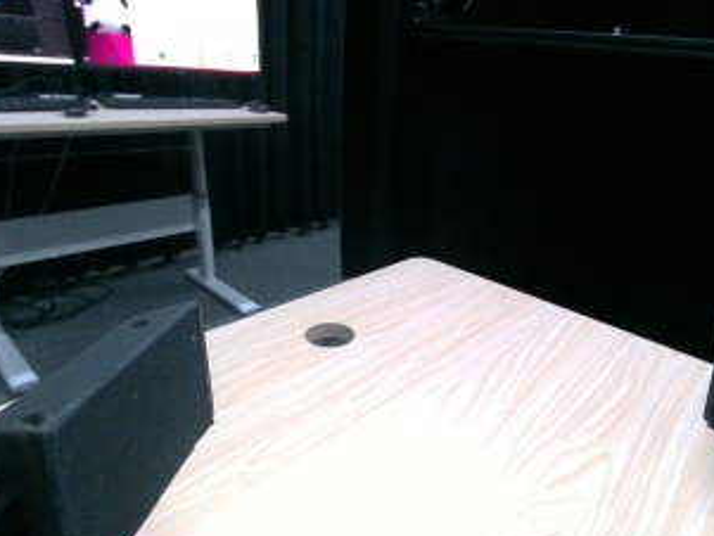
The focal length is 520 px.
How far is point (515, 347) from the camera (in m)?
0.535
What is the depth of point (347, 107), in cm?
167.2
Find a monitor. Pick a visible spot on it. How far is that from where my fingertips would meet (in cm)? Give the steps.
Where the fingertips would meet: pixel (456, 318), depth ≈ 11.4 cm
Monitor: pixel (138, 34), depth ≈ 171.1 cm
Ahead = object depth - fingertip depth = 171.1 - 11.4 = 159.7 cm
Right of the fingertips ≈ -92.8 cm
Down from the fingertips ≈ -84.7 cm
Straight-line distance = sqrt(ahead^2 + right^2 + down^2) = sqrt(159.7^2 + (-92.8)^2 + (-84.7)^2) = 203.2 cm
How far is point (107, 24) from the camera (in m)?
1.649
